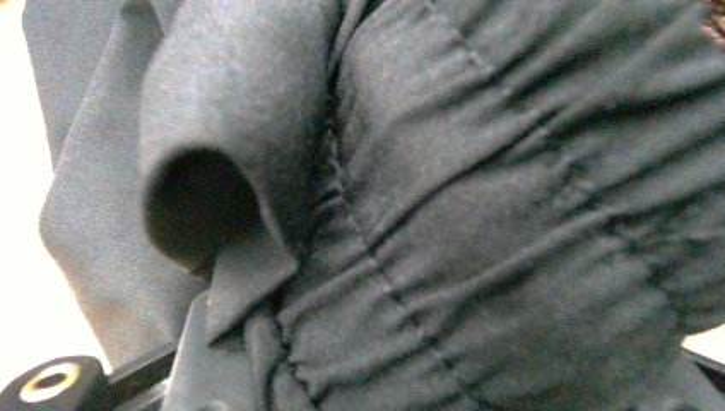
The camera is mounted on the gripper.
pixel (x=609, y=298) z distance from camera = 2 inches
